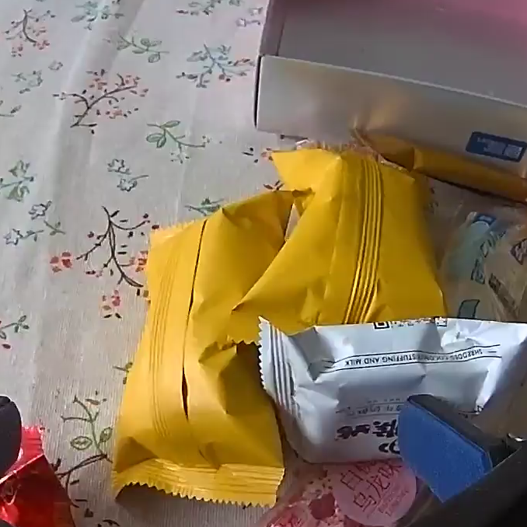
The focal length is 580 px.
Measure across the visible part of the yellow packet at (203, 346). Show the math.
Physical span ≈ 9.4 cm
Opposite edges: (196, 498), (210, 215)
Apparent span = √((210 - 196)² + (498 - 215)²) = 283 px
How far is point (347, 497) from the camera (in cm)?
16.1
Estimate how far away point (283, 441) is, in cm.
17.2
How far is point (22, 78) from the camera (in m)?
0.34
